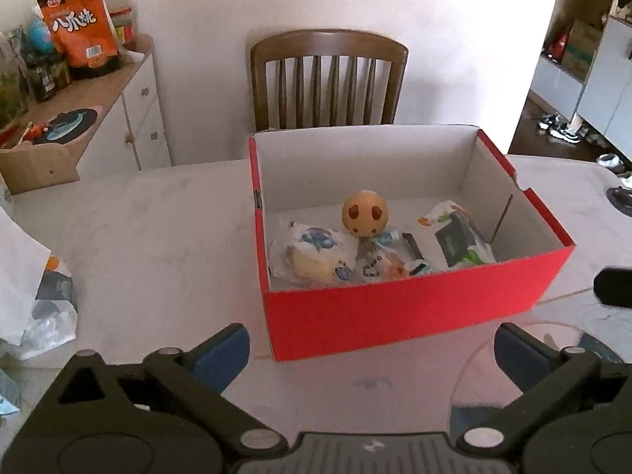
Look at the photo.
Query: Work out the camera-relative left/right, up/down and forward/back move that takes the red-edged cardboard box at pixel x=304, y=171 to the spot where the orange figurine at pixel x=363, y=210 is.
Result: 7.0 centimetres to the right, 5.0 centimetres down, 6.5 centimetres back
Query: In image coordinates, must the orange figurine move up or down to reach the orange bag at pixel x=81, y=22?
Result: up
Query: Using the orange figurine as the anchor, say whether the orange bag at pixel x=81, y=22 is right or left of it in the image.
Result: left
Query: Is the width of the orange figurine under 3.1 centimetres?
Result: no
Query: Relative to the camera, is the orange figurine closer or farther than the orange bag at pixel x=81, y=22?
Result: closer
